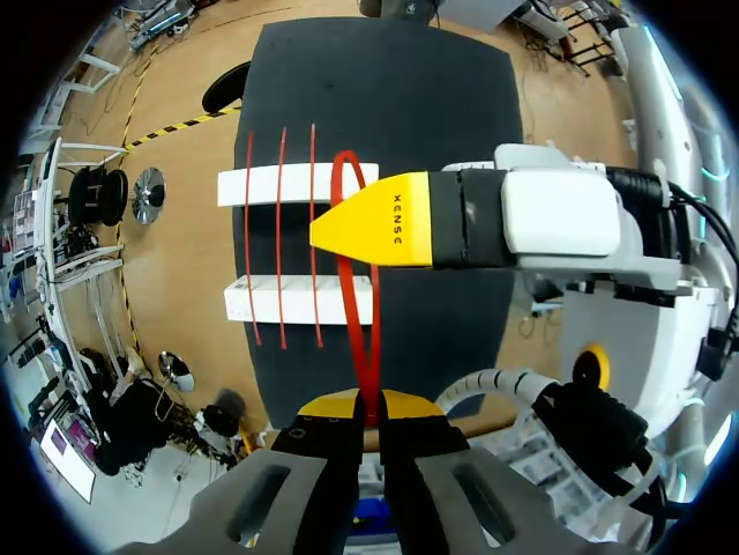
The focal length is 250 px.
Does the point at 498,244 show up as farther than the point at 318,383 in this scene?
No

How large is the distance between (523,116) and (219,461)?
390.6cm

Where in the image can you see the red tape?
(367, 370)

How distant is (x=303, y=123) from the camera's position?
418 millimetres

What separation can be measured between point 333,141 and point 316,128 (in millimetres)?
47

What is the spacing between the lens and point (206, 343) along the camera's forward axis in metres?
1.330

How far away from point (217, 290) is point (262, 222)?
1.065 m

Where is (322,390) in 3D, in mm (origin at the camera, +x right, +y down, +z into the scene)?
(-141, 280, 604)

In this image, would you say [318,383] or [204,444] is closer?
[318,383]

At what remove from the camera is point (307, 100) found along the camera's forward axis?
1.316 ft

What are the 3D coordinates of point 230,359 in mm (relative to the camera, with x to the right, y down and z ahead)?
(-970, 490, 1382)

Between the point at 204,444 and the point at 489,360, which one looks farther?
the point at 204,444

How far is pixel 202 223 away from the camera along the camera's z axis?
3.691 ft

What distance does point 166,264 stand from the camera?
1145 millimetres

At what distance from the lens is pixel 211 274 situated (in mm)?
1216

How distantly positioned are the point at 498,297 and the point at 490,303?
1.12 inches

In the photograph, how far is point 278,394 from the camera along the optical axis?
23.36 inches

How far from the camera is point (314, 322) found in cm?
42.7
